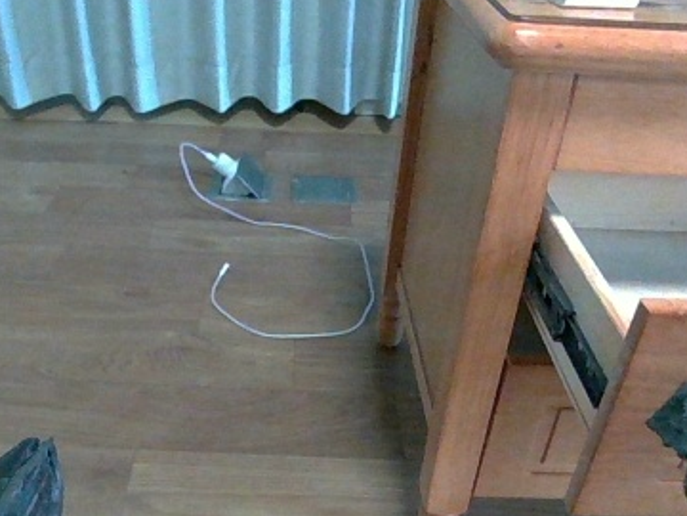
How far back is point <243, 190> relative to point <340, 268>, as seen by the camera, in meters? No need to be exact.
0.23 metres
How far does point <632, 8> lie from the point of view of this shot, in meters? No need to be exact.
0.47 metres
How far back from the lens is point <94, 56>, in meters? No need to be exact.
1.63 metres
Estimate how far from the lens point <228, 461> is. (in meters) No need to be exact.
0.83 metres
